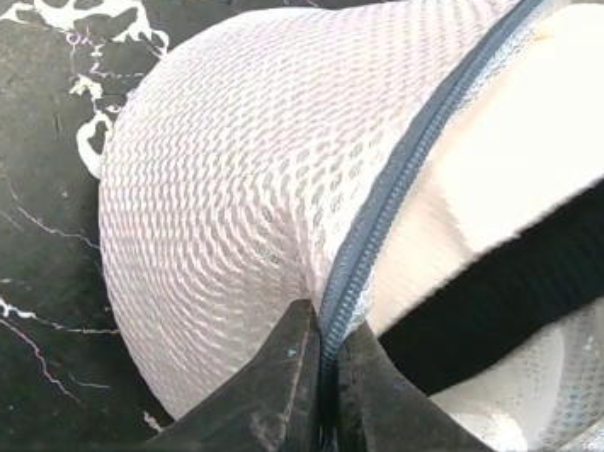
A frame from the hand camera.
**Question:** Determine whether pixel (349, 311) is located at a distance greater than 80 mm from the camera.
[A] Yes [B] No
**Answer:** A

**Question:** How far into the scene is pixel (564, 163), counting from the camera?
[A] 59 mm [B] 27 mm [C] 128 mm
**Answer:** C

**Question:** depth from camera for pixel (577, 303)
[A] 87 mm [B] 127 mm
**Answer:** B

